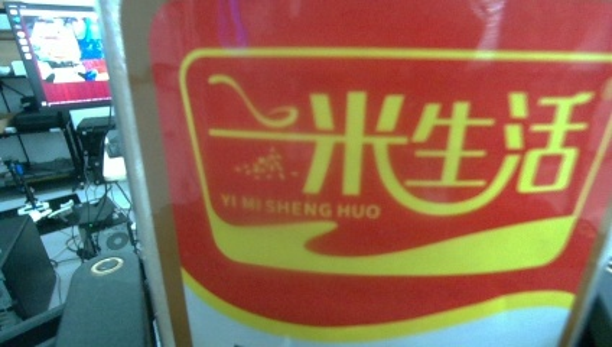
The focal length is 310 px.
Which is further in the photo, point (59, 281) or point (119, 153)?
point (59, 281)

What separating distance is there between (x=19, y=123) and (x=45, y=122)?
0.143 meters

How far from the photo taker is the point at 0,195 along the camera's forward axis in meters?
2.070

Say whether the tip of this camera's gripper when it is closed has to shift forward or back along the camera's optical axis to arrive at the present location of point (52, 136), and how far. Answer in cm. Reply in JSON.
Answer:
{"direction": "forward", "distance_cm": 218.5}

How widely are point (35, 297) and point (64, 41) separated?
3.267 feet

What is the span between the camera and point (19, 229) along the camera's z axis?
1.228 meters

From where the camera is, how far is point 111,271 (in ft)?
0.244

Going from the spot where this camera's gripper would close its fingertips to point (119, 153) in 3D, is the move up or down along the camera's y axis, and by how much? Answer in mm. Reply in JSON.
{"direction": "up", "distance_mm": 82}

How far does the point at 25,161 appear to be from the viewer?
2.337m

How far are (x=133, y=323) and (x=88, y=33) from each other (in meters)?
1.440

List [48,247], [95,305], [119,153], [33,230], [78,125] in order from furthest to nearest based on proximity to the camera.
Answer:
[78,125] > [48,247] > [33,230] > [119,153] > [95,305]

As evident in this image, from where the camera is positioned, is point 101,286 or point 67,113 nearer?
point 101,286

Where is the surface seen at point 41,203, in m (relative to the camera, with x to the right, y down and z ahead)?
(-1.692, 0.186, 1.983)

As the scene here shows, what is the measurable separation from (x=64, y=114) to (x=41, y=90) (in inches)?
53.84

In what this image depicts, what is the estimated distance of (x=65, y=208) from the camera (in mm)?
1906

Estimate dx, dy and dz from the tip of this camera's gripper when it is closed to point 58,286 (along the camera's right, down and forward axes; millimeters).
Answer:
(-1135, 505, 1298)

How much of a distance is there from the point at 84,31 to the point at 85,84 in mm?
191

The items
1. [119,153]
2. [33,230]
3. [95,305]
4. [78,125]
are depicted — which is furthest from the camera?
[78,125]

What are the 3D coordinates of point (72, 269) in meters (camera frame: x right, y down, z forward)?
(-1.137, 0.465, 1.513)

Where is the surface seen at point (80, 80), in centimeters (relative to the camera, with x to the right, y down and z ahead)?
(-85.7, -35.5, 117.8)

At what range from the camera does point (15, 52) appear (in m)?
2.007

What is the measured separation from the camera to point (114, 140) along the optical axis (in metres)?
1.252

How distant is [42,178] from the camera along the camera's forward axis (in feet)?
7.154

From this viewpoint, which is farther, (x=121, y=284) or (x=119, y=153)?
(x=119, y=153)

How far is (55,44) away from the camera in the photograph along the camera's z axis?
1104 millimetres

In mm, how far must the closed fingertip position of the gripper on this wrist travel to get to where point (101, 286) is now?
73
